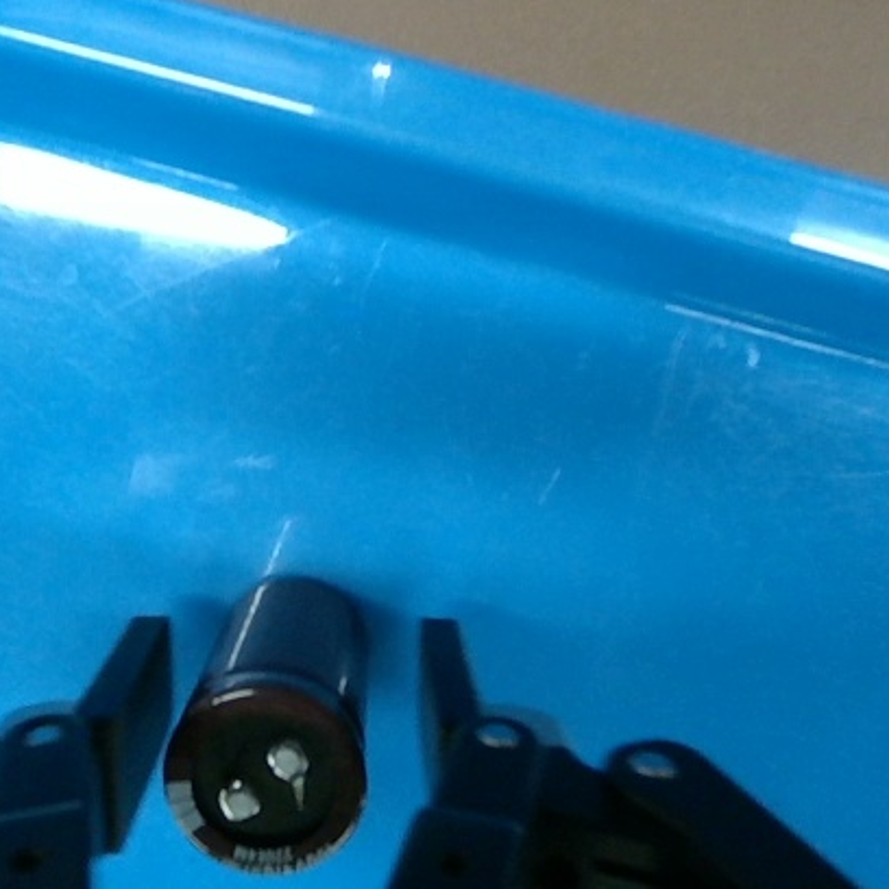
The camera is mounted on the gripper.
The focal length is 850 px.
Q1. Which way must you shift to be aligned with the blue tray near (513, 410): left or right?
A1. Right.

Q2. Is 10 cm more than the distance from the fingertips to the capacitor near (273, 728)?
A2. Yes.

